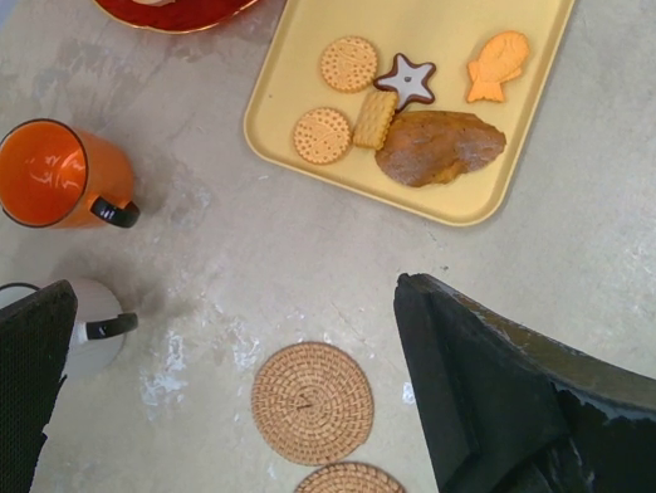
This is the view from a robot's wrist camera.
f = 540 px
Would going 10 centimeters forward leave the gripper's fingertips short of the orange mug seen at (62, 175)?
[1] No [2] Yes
[2] Yes
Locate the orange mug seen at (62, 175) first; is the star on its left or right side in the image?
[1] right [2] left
[1] right
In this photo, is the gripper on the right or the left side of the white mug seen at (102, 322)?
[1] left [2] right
[2] right
